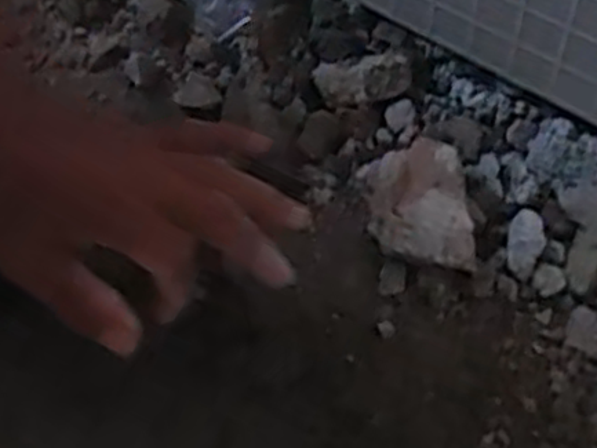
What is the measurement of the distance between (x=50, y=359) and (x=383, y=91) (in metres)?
0.23

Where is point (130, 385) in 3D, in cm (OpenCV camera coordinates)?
(-8.2, 7.9, 44.9)

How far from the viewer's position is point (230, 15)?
1.768 ft

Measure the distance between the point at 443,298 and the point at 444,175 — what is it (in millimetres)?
62

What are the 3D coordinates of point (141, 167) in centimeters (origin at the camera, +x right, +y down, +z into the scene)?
(-6.7, -2.4, 38.8)

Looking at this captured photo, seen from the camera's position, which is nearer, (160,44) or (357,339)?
(357,339)

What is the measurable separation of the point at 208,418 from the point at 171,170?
4.98 inches

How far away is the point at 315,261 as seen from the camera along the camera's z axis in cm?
47.9

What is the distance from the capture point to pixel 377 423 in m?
0.44

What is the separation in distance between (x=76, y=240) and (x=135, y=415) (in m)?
0.11

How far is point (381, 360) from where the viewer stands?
45.6cm

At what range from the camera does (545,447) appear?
43.0cm

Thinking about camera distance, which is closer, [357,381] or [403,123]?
[357,381]

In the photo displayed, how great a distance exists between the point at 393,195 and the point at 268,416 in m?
0.12

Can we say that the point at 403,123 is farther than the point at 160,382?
Yes

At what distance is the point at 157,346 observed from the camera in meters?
0.45

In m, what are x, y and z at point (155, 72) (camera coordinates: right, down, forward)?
(-0.085, -0.090, 0.537)

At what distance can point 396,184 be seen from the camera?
0.45 metres

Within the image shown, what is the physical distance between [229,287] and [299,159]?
82 mm

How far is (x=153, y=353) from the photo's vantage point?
451 mm

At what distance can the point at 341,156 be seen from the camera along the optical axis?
0.50m
